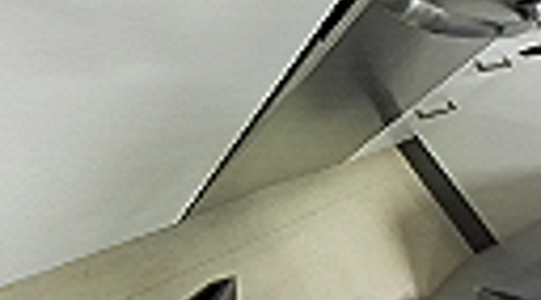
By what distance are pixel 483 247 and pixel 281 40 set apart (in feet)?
4.780

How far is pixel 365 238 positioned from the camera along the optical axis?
1.323m

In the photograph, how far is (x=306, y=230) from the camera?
1226 millimetres

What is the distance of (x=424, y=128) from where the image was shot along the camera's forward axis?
63.29 inches

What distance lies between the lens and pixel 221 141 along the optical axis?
0.664 m

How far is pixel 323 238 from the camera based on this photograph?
1239 mm

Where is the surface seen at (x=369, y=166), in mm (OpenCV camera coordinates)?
(408, 68, 1559)

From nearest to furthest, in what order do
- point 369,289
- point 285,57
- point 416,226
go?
point 285,57 < point 369,289 < point 416,226

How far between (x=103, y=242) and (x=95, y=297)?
156 mm

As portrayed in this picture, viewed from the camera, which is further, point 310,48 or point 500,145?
point 500,145

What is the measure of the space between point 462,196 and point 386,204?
35.2 centimetres

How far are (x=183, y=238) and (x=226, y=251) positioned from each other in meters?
0.120

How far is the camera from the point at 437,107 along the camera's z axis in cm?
130.5

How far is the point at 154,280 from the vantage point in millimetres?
937

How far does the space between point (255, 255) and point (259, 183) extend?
0.219 meters

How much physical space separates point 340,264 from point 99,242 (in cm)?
72.4

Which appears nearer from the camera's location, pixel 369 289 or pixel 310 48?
pixel 310 48

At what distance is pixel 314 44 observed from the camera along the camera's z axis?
49.4 cm

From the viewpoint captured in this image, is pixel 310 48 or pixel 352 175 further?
pixel 352 175

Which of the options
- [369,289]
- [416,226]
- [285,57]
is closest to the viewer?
[285,57]

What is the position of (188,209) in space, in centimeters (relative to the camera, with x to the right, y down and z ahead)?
(-18.6, 13.4, 89.1)

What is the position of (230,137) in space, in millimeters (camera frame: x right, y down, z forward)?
(-68, -22, 659)

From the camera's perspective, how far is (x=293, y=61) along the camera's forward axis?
1.683 feet
